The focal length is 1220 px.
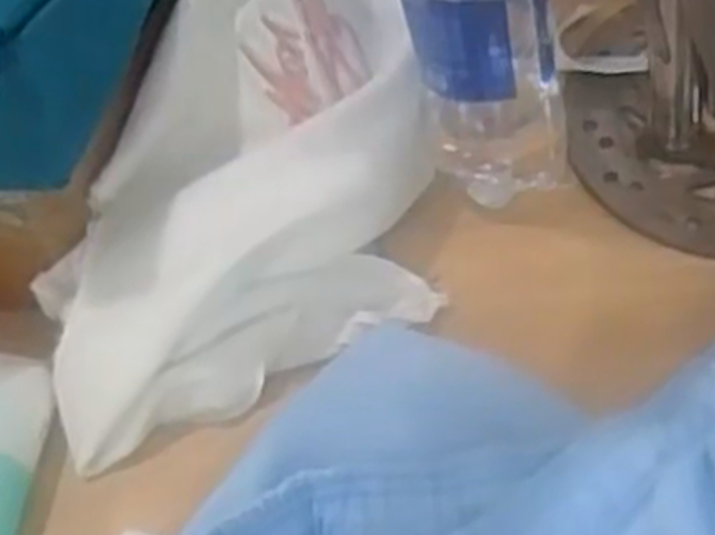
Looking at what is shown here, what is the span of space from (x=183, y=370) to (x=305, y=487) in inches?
3.31

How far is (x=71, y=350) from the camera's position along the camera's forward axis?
0.539 metres

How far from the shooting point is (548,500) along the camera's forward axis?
1.519ft

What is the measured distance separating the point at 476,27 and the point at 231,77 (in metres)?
0.118

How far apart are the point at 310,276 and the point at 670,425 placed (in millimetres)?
176

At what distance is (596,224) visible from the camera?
1.859 feet

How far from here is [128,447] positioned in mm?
533

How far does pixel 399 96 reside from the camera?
0.540 metres

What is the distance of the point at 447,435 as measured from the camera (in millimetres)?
493

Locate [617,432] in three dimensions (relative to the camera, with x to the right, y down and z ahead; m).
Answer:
(0.105, 0.066, 0.478)

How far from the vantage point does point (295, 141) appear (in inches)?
20.87

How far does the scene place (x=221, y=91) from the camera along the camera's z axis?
55.5 centimetres

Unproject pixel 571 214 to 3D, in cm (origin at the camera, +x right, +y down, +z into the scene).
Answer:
(10.2, -2.5, 57.1)

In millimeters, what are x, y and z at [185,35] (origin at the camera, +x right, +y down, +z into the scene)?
(-70, -97, 541)

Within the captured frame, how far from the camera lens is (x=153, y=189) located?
55.9 centimetres
